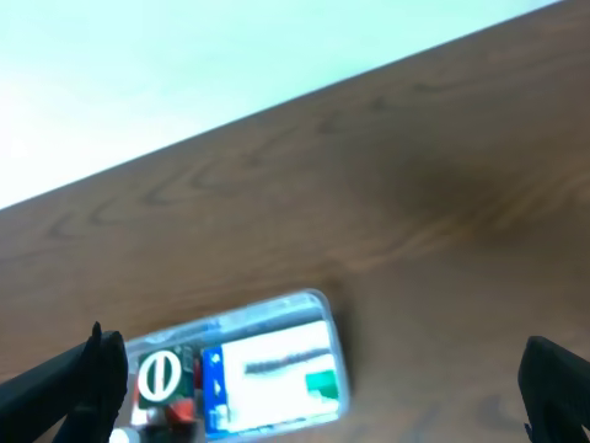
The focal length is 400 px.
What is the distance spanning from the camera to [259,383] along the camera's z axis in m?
0.46

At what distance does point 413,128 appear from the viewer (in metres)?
0.61

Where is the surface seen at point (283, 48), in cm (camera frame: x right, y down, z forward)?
(-1.6, -26.1, 60.2)

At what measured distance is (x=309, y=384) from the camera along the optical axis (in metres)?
0.44

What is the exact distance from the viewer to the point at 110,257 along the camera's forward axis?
2.280 ft

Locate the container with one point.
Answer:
(320, 299)

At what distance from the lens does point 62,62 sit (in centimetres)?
56.6

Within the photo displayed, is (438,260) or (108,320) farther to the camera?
(108,320)

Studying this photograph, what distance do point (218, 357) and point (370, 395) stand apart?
197 mm

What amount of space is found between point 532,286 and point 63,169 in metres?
0.78

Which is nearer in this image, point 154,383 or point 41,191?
point 154,383

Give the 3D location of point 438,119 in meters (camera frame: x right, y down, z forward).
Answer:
(0.223, -0.157, 0.603)

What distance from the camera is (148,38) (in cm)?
55.6

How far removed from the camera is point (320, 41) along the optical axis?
602 millimetres

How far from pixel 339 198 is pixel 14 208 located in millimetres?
674

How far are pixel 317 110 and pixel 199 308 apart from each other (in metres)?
0.38

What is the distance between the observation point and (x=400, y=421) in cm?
44.6
